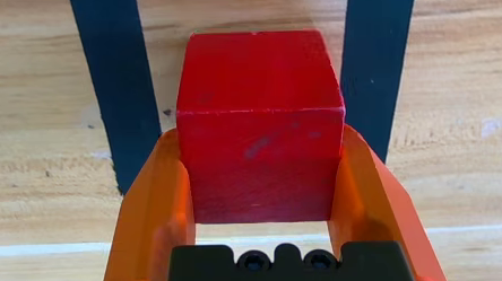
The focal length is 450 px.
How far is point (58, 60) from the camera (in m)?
0.142
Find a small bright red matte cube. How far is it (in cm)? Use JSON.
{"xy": [259, 96], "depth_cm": 10.6}
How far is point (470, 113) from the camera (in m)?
0.153
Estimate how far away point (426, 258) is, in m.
0.087
